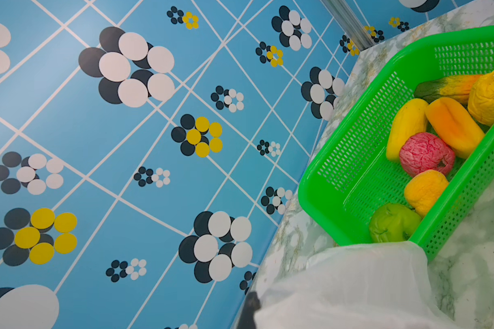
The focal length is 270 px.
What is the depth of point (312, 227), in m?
0.57
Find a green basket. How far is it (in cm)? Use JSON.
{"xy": [351, 180], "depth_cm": 55.1}
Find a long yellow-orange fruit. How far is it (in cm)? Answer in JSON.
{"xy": [457, 129], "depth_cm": 39.8}
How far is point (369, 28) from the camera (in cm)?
85.5
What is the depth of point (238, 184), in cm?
65.9
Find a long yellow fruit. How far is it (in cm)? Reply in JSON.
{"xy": [408, 124], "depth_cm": 46.8}
